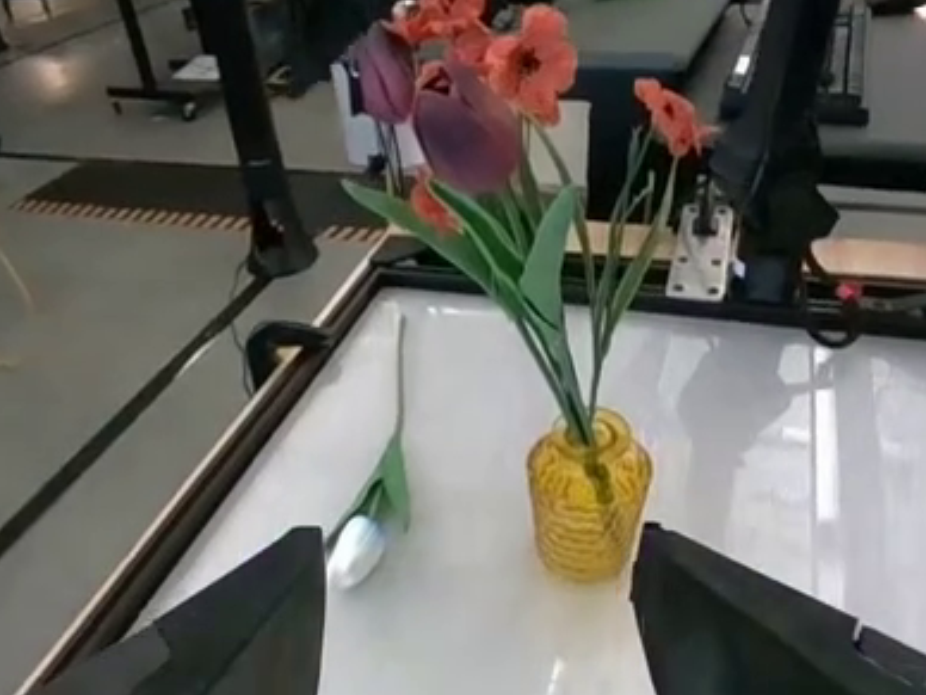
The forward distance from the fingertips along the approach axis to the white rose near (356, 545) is 34.1 centimetres.
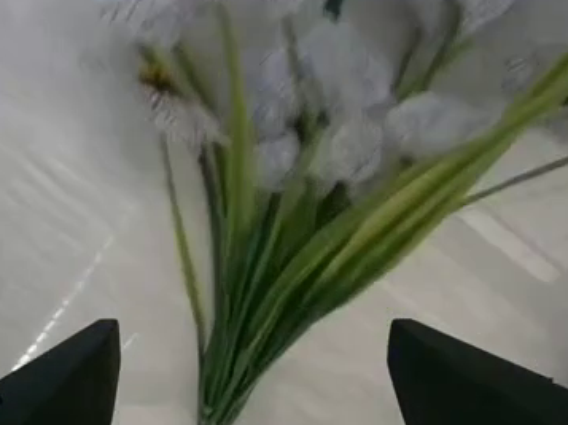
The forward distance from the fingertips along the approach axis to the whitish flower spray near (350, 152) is 4.5 centimetres.
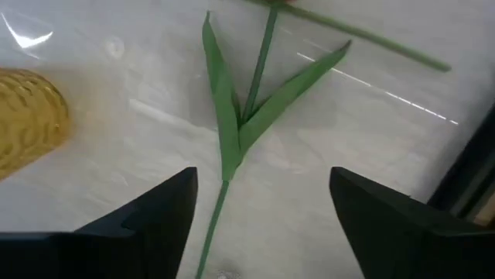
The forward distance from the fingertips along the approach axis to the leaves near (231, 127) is 6.8 centimetres.
